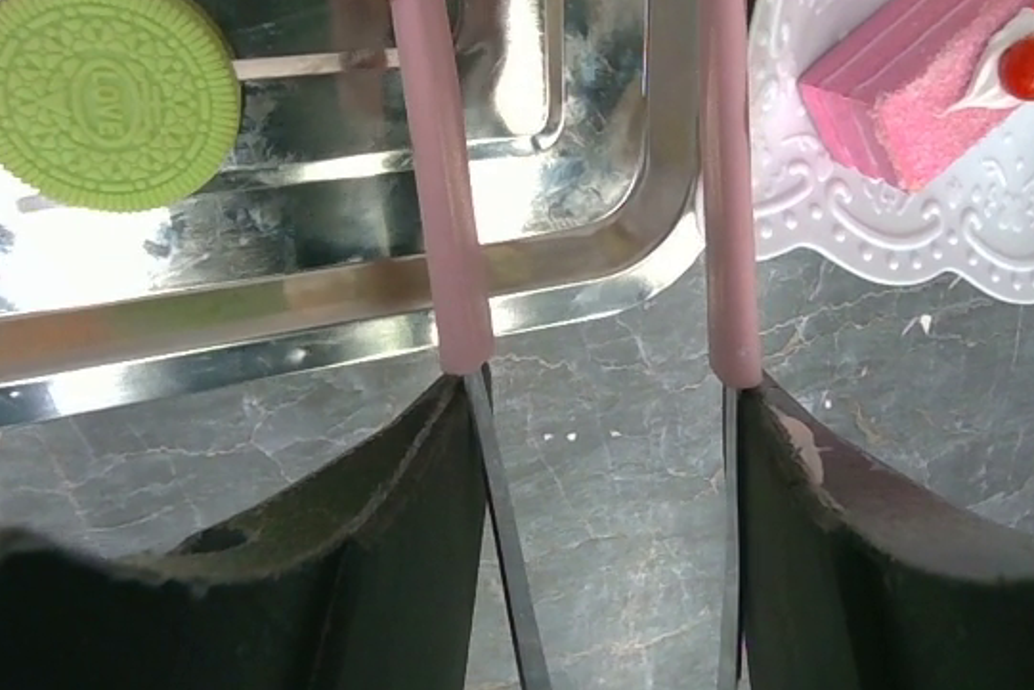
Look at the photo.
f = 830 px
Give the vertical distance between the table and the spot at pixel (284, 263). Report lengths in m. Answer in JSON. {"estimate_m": 0.000}
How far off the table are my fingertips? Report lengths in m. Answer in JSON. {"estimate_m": 0.065}
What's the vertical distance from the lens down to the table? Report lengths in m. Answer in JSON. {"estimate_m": 0.182}
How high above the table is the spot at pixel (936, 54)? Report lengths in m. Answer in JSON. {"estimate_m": 0.036}
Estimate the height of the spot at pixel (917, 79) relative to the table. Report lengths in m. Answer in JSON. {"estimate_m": 0.038}
